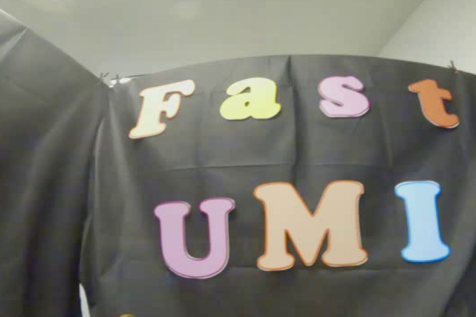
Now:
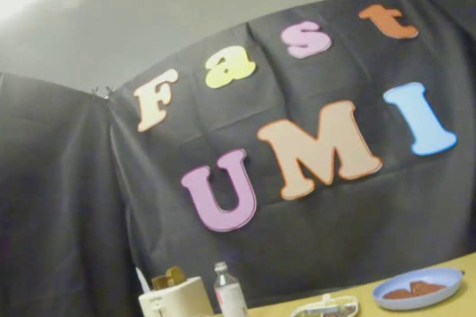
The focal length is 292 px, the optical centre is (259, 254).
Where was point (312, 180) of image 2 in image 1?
[293, 257]
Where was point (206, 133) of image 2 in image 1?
[200, 166]
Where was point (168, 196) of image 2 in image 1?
[136, 219]
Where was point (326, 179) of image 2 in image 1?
[308, 260]
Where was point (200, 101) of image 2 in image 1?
[205, 128]
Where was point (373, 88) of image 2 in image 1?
[389, 175]
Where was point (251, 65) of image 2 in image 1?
[276, 107]
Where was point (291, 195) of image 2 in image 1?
[266, 266]
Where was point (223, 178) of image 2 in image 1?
[201, 223]
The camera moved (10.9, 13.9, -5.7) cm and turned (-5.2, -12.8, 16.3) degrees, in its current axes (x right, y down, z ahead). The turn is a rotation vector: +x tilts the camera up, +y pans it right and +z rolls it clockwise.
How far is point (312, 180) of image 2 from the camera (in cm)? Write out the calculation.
In image 1: (293, 257)
Lens distortion: too large to triangulate
Depth: about 91.5 cm
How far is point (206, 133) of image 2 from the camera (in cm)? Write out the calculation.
In image 1: (200, 166)
Lens distortion: too large to triangulate
Depth: about 104.0 cm
